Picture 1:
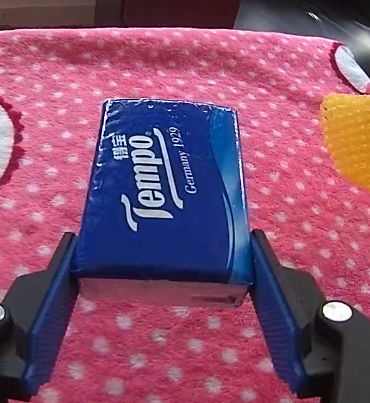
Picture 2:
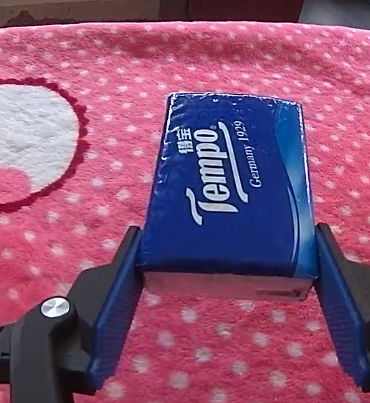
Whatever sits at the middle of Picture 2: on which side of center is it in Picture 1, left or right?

left

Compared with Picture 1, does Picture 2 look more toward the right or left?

left

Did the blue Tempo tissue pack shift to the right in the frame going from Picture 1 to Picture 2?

yes

